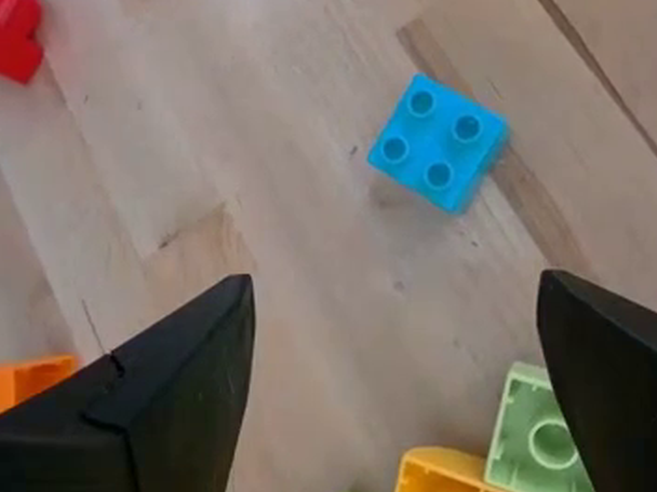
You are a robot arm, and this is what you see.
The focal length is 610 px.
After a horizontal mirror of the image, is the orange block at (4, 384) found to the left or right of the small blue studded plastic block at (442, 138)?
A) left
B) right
B)
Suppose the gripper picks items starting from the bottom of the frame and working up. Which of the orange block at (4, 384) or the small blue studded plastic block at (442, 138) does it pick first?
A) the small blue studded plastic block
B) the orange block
B)
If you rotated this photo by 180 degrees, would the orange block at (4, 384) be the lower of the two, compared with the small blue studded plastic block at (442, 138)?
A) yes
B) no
B)
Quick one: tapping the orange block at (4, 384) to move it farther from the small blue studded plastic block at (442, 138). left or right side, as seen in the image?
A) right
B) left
A)
